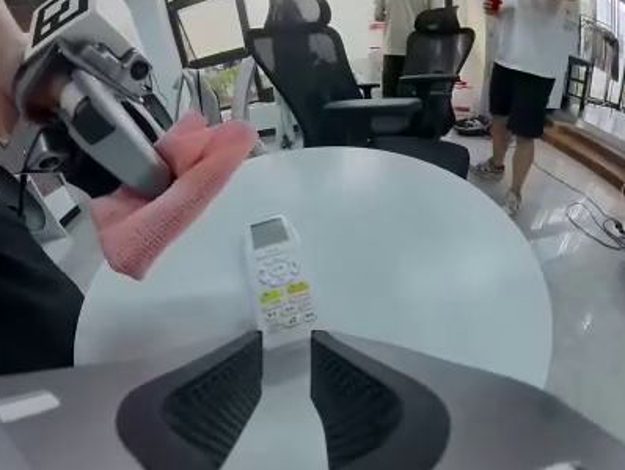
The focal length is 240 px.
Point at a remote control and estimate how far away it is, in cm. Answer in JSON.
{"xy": [280, 274], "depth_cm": 19.7}
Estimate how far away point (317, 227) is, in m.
0.27
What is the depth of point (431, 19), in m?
1.08
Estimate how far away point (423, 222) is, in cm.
23.6
